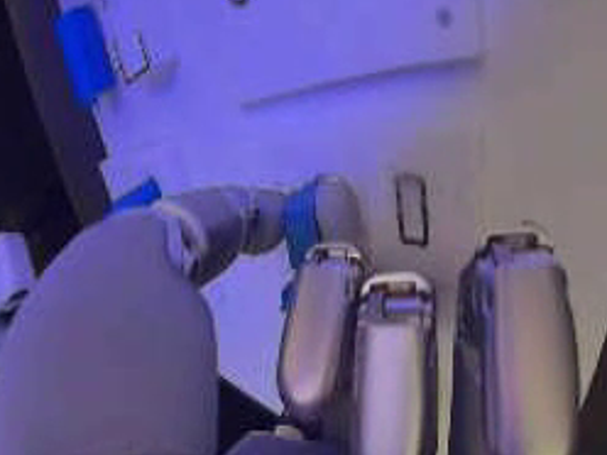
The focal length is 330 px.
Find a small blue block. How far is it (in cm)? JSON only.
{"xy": [77, 30], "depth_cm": 21.1}
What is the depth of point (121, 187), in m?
0.311
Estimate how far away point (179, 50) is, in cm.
17.2
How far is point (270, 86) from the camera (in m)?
0.137
